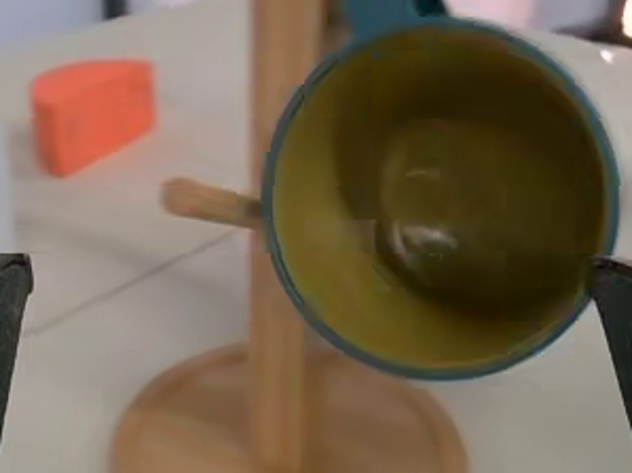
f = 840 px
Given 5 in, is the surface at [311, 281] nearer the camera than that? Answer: no
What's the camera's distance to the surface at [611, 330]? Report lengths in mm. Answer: approx. 102 mm
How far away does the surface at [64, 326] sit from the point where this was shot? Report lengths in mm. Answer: approx. 365 mm
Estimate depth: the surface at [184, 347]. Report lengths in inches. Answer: approx. 14.1 in
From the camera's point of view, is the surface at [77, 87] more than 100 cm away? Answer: no
